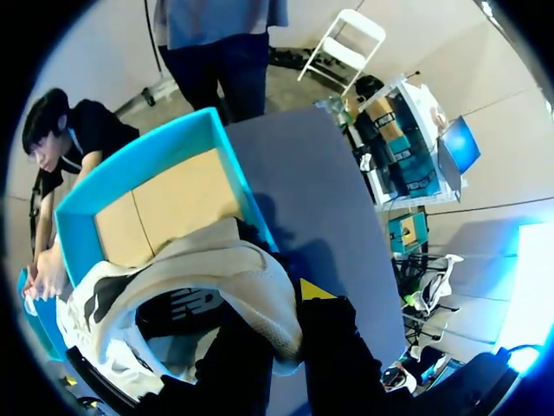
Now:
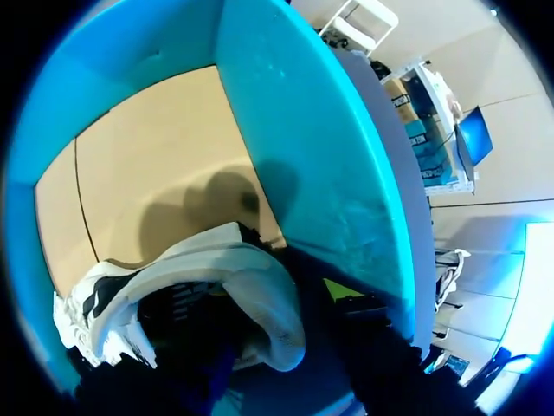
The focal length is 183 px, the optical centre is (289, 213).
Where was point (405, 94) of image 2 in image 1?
[390, 111]
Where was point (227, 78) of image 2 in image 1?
[222, 162]
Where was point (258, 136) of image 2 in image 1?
[239, 201]
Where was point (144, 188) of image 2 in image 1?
[185, 222]
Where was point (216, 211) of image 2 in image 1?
hidden
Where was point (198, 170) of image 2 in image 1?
[213, 213]
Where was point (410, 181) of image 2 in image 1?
[356, 206]
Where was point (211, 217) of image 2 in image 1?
hidden
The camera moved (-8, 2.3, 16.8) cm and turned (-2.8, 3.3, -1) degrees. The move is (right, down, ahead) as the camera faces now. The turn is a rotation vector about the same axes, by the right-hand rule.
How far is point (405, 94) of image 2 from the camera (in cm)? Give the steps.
Same point in image 1: (390, 111)
Lens distortion: too large to triangulate
Depth ~ 74.7 cm
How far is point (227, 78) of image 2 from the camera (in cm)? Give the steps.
Same point in image 1: (222, 162)
Lens distortion: too large to triangulate
Depth ~ 14.1 cm
